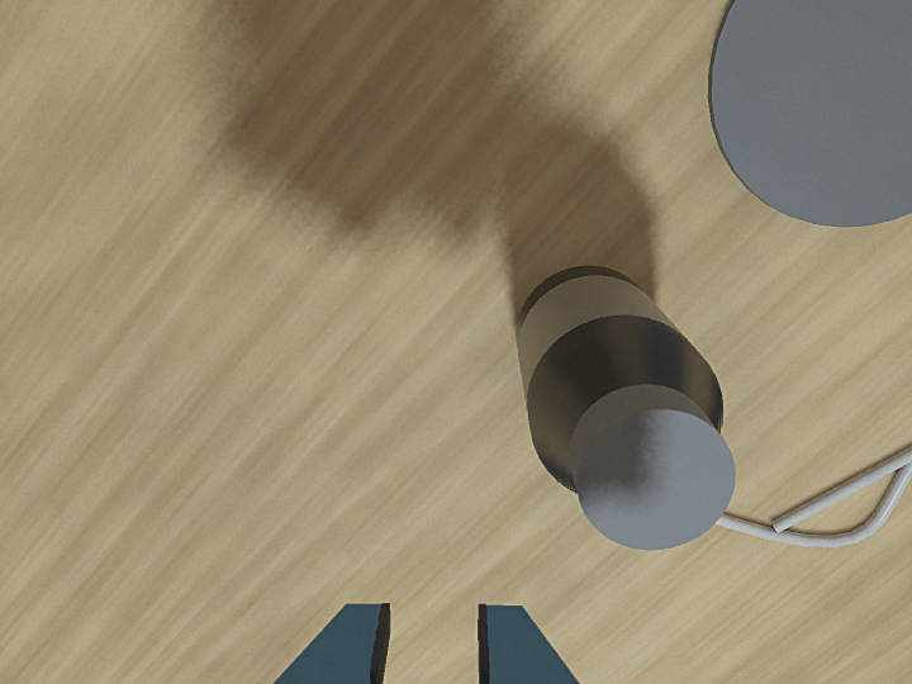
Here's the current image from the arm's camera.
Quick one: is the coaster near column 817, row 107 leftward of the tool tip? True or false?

false

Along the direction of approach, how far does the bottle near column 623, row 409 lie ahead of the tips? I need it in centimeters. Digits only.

1.3

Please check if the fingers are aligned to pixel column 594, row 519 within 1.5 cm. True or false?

false

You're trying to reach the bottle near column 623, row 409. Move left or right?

right

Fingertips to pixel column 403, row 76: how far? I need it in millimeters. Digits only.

149

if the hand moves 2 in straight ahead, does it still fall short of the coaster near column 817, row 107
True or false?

true

